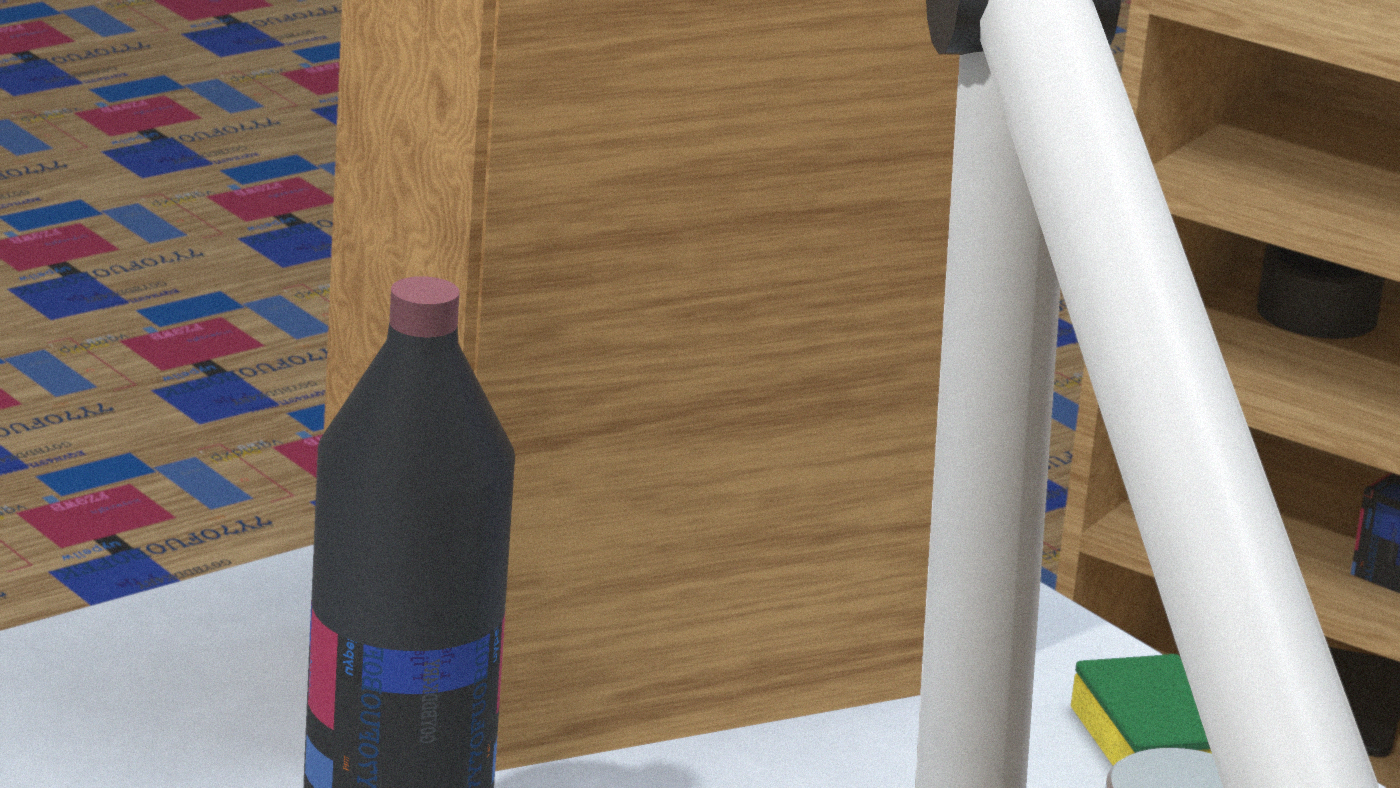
1. please estimate depth for the bottle at pixel column 410, row 565
(in centimetres)
Roughly 181 cm.
2. Looking at this photo, what's the depth of the surface at column 866, row 643? (in centimetres)
Roughly 211 cm.
3. From where this photo was taken, how far away is the surface at column 465, row 387? (in centimetres)
Roughly 180 cm.
4. Has the surface at column 668, row 787 got more than 390 cm of space between it and the camera?
No.
